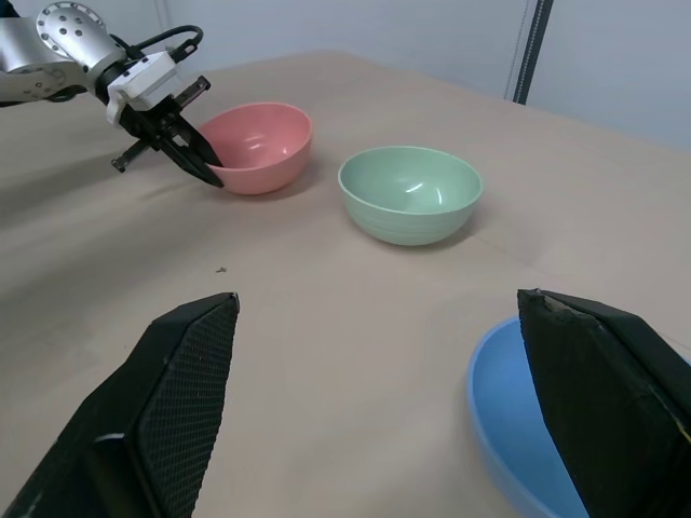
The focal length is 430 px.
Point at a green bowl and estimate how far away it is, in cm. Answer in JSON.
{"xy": [408, 194], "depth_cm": 43.6}
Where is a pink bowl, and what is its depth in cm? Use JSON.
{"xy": [260, 140], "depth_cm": 50.0}
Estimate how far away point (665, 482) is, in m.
0.057
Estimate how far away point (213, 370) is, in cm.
8.5
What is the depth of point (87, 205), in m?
0.429
